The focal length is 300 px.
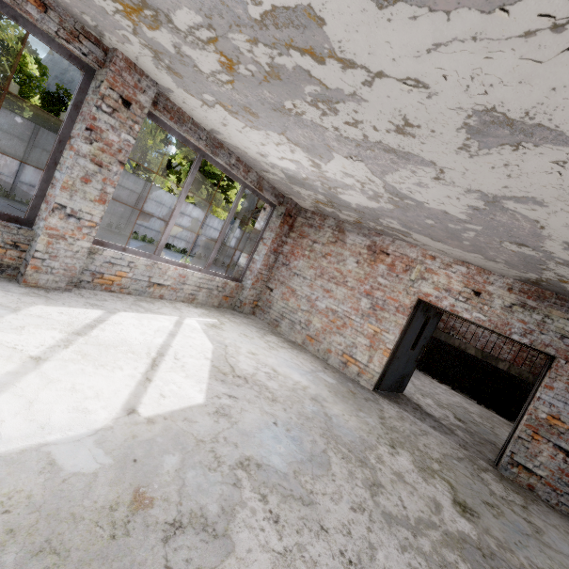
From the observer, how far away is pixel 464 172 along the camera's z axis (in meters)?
2.82

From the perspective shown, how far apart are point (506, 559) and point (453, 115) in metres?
4.13

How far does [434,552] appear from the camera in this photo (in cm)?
262

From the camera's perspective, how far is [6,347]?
268cm

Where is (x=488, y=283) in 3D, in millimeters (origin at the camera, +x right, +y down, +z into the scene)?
(3892, -21, 5696)

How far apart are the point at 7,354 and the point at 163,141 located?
27.4 m

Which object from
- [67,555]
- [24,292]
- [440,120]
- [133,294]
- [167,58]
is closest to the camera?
[67,555]

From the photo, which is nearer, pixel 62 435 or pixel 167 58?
pixel 62 435

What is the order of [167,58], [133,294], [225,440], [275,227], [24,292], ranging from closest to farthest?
[225,440]
[167,58]
[24,292]
[133,294]
[275,227]

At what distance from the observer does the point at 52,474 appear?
182 cm

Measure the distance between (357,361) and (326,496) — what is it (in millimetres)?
4165

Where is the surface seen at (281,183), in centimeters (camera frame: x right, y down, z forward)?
(-5, -220, 653)

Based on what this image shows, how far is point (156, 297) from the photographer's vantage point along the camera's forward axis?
5.84 metres

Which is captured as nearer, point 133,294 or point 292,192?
point 133,294

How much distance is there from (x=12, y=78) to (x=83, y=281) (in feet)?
53.8

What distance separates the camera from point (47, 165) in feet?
12.6

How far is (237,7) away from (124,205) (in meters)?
19.8

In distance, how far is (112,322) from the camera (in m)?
4.07

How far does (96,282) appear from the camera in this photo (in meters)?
4.82

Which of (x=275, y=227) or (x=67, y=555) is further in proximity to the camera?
(x=275, y=227)

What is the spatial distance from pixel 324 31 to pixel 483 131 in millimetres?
1325

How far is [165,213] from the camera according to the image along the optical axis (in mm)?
21441

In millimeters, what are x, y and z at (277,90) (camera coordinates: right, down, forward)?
(-61, -1895, 2914)
